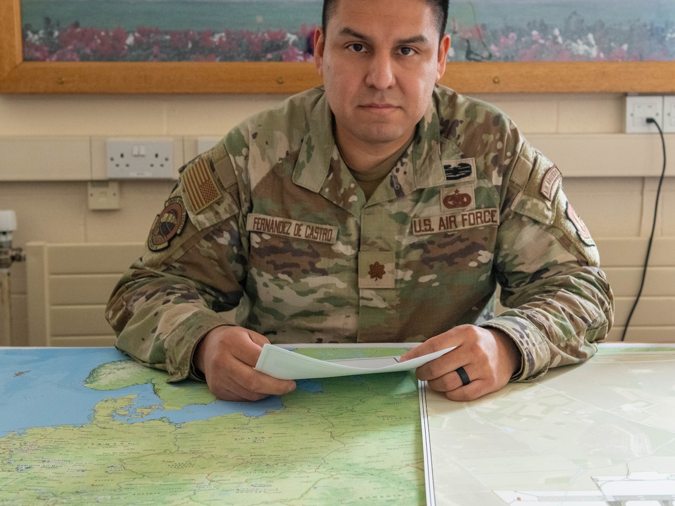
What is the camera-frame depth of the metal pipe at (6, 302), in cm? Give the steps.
Edges: (4, 269), (6, 346)
True span across the view ≈ 21.1 cm
Span in the image = √((6 - 4)² + (346 - 269)²) = 77 px
Focal length ≈ 710 px
Distance from the camera = focal length · true span / span in the image = 710 · 21.1 / 77 = 194.6 cm
